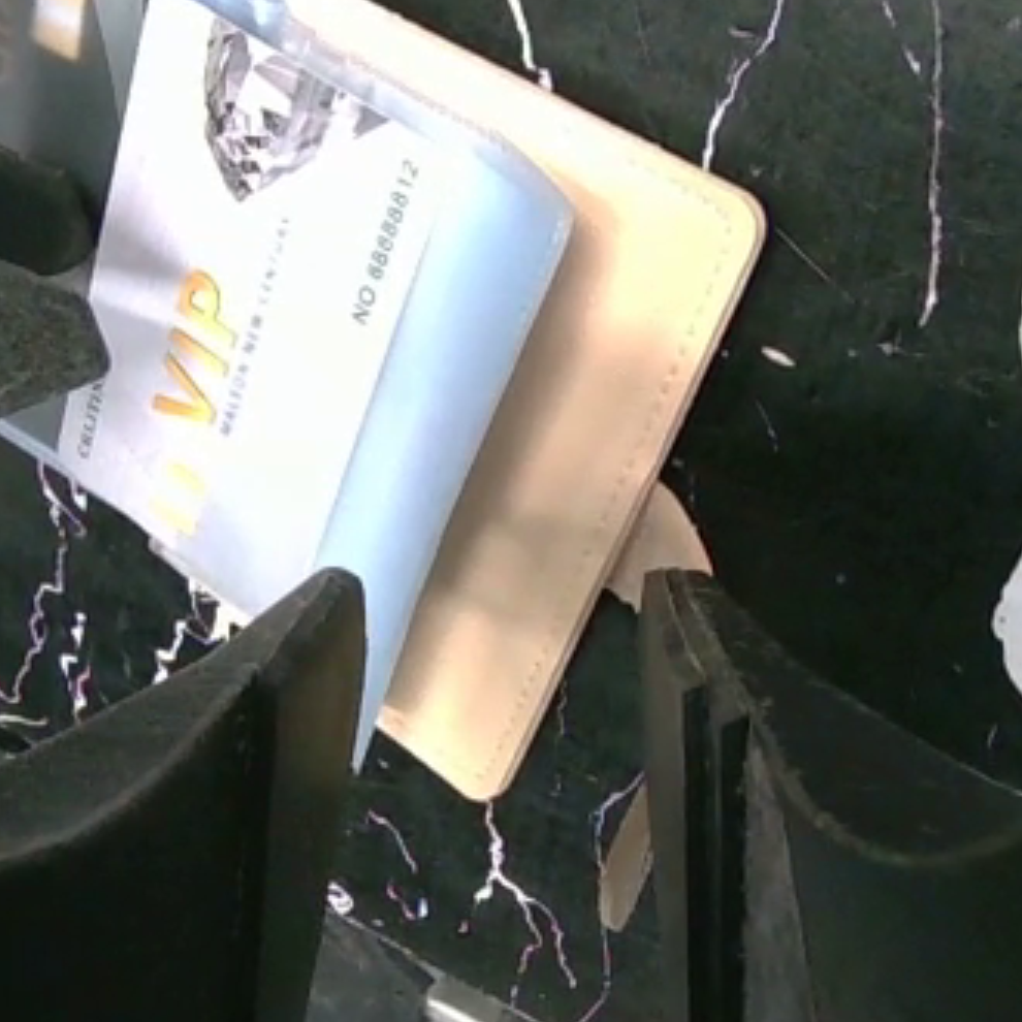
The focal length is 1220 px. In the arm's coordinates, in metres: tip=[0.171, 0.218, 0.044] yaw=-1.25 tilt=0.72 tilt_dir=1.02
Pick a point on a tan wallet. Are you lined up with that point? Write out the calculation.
Tan wallet: pixel (664, 246)
Spot straight below the gripper: (603, 510)
Gap right in the picture: about 0.008 m
Gap up in the picture: about 0.039 m
Picture right, in the arm's axes = (cos(yaw), sin(yaw)) = (cos(-1.25), sin(-1.25)) = (0.315, -0.949)
Picture up, in the arm's axes = (-sin(yaw), cos(yaw)) = (0.949, 0.315)
Move = gap right * picture right + gap up * picture up = 0.008 * (0.315, -0.949) + 0.039 * (0.949, 0.315) = (0.040, 0.005) m
New position = tip + move = (0.171, 0.218) + (0.040, 0.005) = (0.211, 0.223) m
Length of the move = sqrt(0.040^2 + 0.005^2) = 0.040 m
Lined up (within 0.02 m)? 0.040 >= 0.02, so no
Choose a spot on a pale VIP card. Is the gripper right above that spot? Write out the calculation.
Pale VIP card: pixel (270, 205)
Spot straight below the gripper: (603, 510)
Gap right in the picture: about -0.049 m
Gap up in the picture: about 0.040 m
Picture right, in the arm's axes = (cos(yaw), sin(yaw)) = (cos(-1.25), sin(-1.25)) = (0.315, -0.949)
Picture up, in the arm's axes = (-sin(yaw), cos(yaw)) = (0.949, 0.315)
Move = gap right * picture right + gap up * picture up = -0.049 * (0.315, -0.949) + 0.040 * (0.949, 0.315) = (0.023, 0.059) m
New position = tip + move = (0.171, 0.218) + (0.023, 0.059) = (0.194, 0.277) m
Length of the move = sqrt(0.023^2 + 0.059^2) = 0.063 m
Lined up (within 0.02 m)? 0.063 >= 0.02, so no
